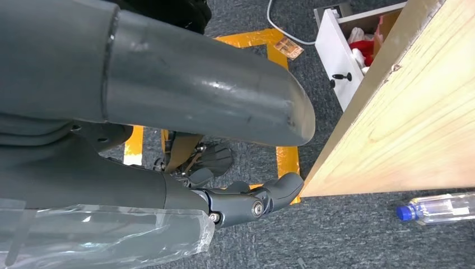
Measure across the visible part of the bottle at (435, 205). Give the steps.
Physical size: about 5.6 cm
Edge pixels: (434, 196), (437, 223)
Size in the image = sqrt((437 - 434)^2 + (223 - 196)^2) = 27 px
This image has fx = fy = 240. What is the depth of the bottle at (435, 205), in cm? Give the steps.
Depth = focal length * physical size / size in the image = 240 * 5.6 / 27 = 49.8 cm
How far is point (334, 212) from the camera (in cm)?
57.2
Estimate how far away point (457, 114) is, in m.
0.143
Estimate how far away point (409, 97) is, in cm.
12.1
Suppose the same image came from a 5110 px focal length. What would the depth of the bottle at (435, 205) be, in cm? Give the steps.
Depth = focal length * physical size / size in the image = 5110 * 5.6 / 27 = 1059.9 cm
